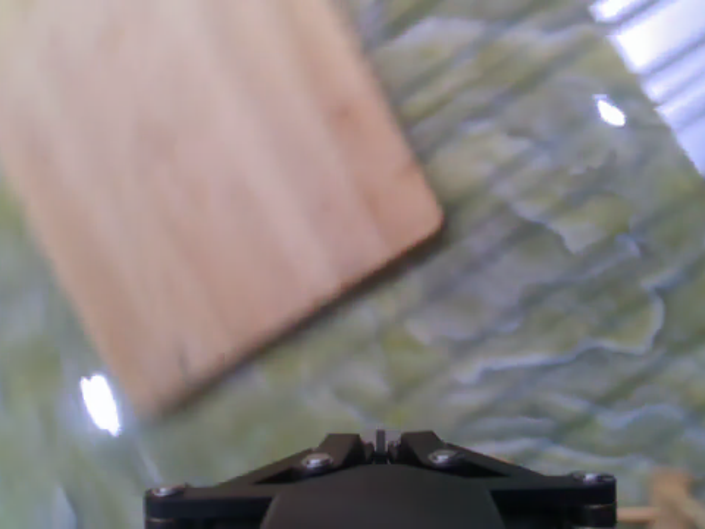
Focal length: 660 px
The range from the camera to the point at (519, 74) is 0.42 meters.
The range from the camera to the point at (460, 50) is 0.43 meters.
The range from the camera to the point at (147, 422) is 0.45 meters.
